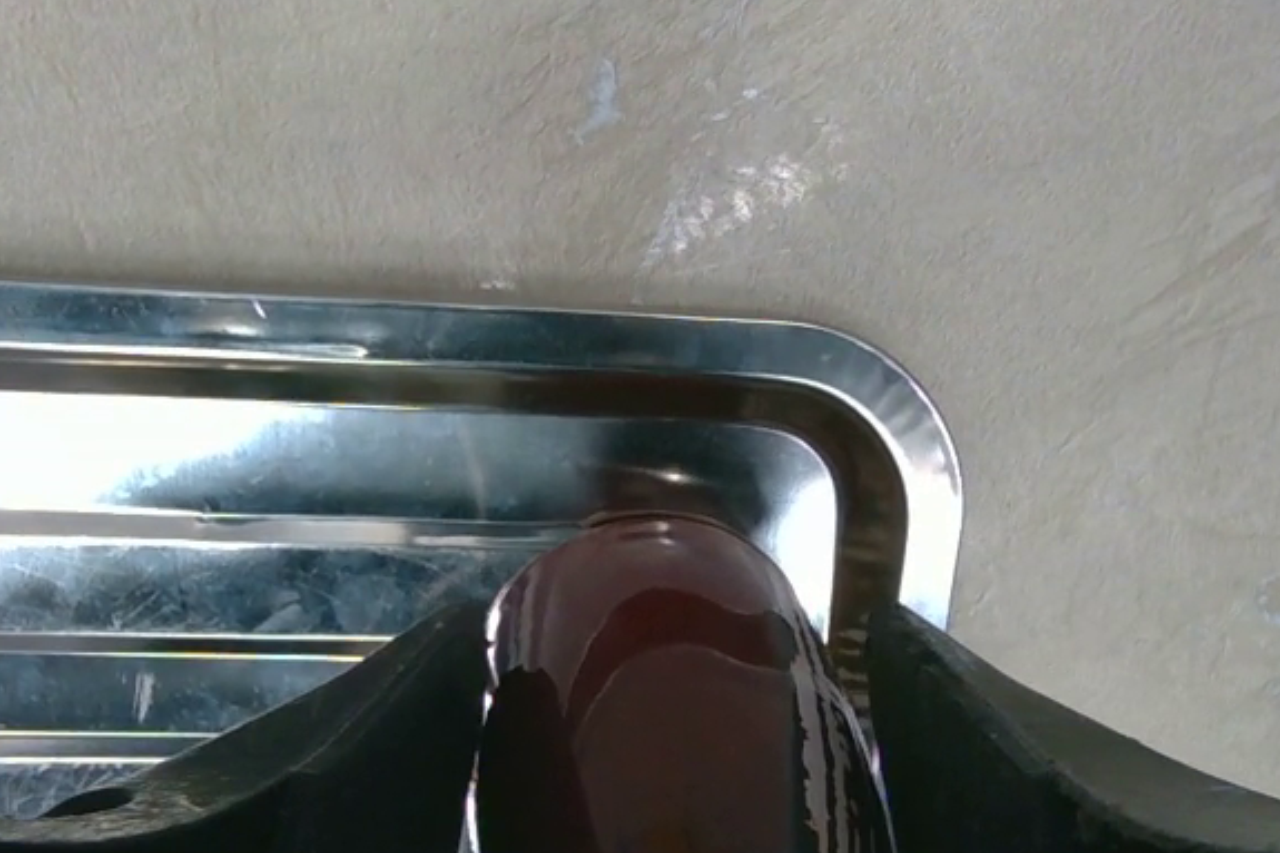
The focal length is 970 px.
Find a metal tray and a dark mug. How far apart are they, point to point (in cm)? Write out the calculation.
Metal tray: pixel (99, 504), depth ≈ 16.7 cm
Dark mug: pixel (682, 827), depth ≈ 11.6 cm
Offset across the image ≈ 10.9 cm
Depth offset = 16.7 - 11.6 = 5.1 cm
Distance = √(offset across the image² + depth offset²) = √(10.9² + 5.1²) = 12.0 cm
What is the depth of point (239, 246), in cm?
15.7
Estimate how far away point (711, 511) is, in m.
0.18
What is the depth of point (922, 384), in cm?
17.7
